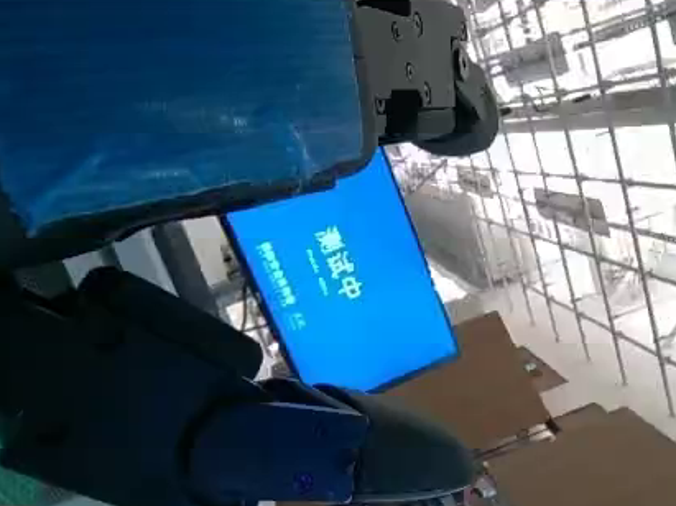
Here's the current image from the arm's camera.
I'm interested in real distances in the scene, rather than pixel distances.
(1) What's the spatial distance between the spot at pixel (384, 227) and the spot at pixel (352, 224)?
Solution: ~0.06 metres
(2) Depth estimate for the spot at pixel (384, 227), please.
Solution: Estimated at 1.29 metres.
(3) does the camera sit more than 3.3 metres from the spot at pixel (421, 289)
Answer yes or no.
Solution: No
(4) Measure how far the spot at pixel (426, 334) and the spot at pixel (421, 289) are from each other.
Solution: They're about 0.10 metres apart.
